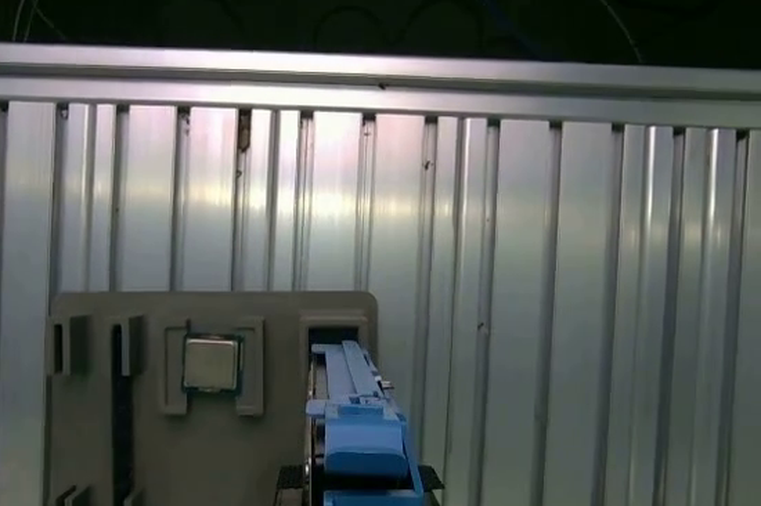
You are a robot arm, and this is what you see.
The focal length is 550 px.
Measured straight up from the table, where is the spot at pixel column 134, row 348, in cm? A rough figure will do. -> 2 centimeters
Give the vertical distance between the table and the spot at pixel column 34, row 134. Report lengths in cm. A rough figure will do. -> 0 centimeters
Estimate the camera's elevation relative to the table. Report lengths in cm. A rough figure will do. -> 35 centimeters
